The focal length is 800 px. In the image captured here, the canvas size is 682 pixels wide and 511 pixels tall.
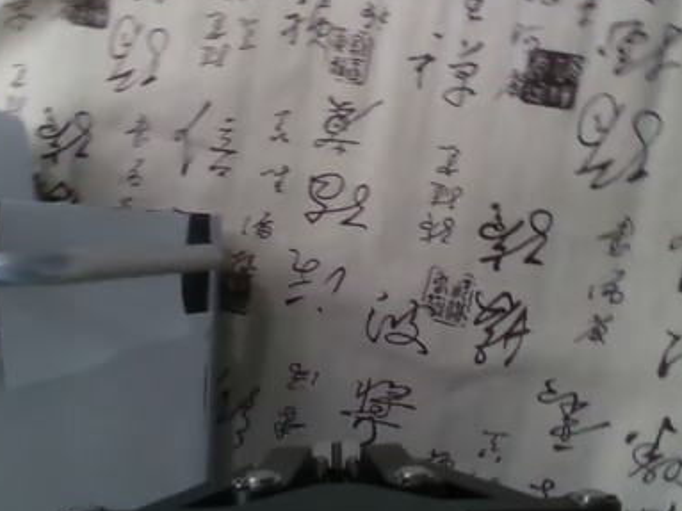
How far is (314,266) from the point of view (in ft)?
1.617

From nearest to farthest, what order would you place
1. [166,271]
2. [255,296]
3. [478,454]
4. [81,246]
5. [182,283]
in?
1. [81,246]
2. [166,271]
3. [182,283]
4. [478,454]
5. [255,296]

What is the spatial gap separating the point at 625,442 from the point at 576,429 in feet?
0.087

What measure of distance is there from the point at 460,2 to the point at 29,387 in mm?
311

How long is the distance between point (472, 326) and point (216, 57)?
0.766 feet

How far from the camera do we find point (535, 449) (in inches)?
18.03

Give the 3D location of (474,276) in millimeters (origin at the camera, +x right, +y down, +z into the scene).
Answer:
(77, 12, 465)

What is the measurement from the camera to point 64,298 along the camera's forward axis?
1.124 ft

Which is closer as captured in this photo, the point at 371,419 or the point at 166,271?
the point at 166,271

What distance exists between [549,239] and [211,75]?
23.5 cm

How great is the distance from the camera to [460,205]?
18.39 inches

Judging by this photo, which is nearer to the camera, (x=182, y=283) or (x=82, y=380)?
(x=82, y=380)

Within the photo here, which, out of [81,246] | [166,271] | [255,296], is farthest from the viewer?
[255,296]

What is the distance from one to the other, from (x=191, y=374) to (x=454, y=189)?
18.4cm

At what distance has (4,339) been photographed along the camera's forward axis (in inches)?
12.27

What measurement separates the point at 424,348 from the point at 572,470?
0.106 metres

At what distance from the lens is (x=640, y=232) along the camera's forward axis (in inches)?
17.23

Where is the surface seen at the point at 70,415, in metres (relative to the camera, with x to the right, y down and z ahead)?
(-0.117, 0.069, 0.353)

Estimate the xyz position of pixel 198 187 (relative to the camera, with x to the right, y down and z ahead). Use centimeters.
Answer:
(-9.2, -4.4, 51.9)

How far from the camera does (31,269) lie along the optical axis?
11.84 inches

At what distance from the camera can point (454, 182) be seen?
46.8 centimetres

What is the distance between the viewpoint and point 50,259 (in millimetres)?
307
